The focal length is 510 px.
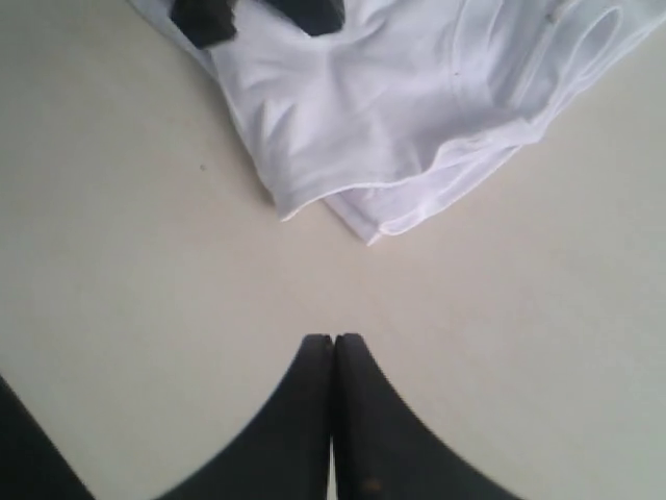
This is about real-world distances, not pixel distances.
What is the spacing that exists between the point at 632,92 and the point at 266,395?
0.892 feet

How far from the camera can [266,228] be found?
0.325 metres

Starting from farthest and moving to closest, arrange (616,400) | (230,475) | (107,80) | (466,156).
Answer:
(107,80)
(466,156)
(616,400)
(230,475)

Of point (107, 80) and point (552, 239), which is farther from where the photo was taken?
point (107, 80)

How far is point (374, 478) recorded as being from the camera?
0.212 ft

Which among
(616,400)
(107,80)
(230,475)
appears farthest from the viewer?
(107,80)

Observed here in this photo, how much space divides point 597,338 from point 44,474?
0.336 metres

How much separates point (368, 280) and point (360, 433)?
0.227 meters

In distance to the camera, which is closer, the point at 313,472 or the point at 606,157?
the point at 313,472

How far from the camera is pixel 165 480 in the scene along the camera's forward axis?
0.999 feet

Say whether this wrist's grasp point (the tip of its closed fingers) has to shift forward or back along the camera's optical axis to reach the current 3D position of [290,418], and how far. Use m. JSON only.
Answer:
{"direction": "back", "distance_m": 0.039}

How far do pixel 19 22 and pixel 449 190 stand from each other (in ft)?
1.176

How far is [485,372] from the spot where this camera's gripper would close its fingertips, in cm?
18.6

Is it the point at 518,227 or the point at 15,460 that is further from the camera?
the point at 15,460

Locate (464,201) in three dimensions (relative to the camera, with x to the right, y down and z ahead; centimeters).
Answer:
(7.8, -1.7, 30.1)

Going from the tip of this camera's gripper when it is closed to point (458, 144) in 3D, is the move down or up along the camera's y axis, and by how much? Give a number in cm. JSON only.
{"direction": "up", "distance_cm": 8.1}

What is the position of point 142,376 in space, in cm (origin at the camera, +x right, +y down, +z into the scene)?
(-11.8, 9.1, 32.2)

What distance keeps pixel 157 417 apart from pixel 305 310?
11.1 centimetres

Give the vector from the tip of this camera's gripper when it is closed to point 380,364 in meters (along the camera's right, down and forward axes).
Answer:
(0.028, 0.044, 0.172)

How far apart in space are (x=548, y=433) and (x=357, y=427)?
0.229 meters

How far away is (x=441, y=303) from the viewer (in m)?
0.292

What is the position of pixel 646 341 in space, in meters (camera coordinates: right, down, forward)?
(0.161, 0.057, 0.265)

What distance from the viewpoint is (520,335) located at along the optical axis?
27.9cm

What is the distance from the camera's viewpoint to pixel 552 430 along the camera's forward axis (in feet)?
0.875

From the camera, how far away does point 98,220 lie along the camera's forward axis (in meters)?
0.353

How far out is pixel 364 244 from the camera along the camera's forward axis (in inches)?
12.15

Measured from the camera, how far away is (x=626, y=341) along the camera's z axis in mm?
267
